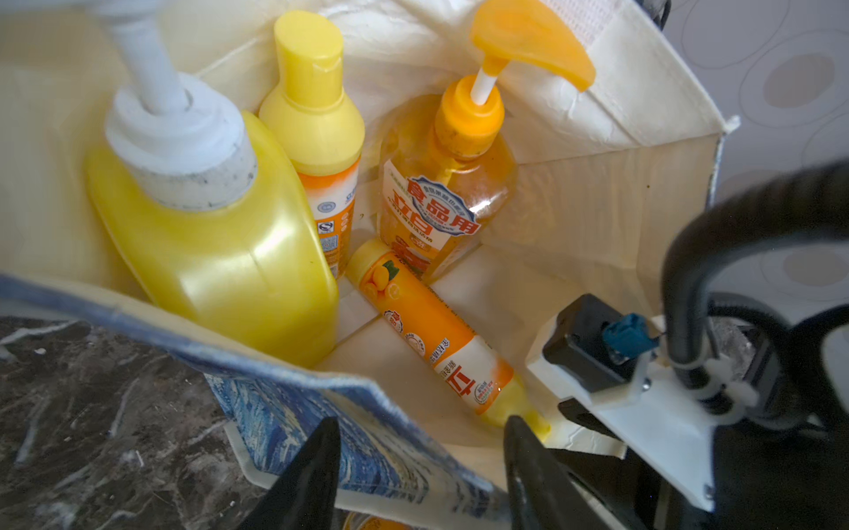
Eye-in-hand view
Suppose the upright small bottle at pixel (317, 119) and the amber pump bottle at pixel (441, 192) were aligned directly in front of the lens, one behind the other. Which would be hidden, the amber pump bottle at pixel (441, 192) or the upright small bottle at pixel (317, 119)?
the amber pump bottle

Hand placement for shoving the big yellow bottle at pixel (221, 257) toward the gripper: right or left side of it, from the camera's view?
left

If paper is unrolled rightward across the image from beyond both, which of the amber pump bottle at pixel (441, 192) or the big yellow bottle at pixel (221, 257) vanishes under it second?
the amber pump bottle

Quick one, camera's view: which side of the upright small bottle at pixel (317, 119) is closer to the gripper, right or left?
right

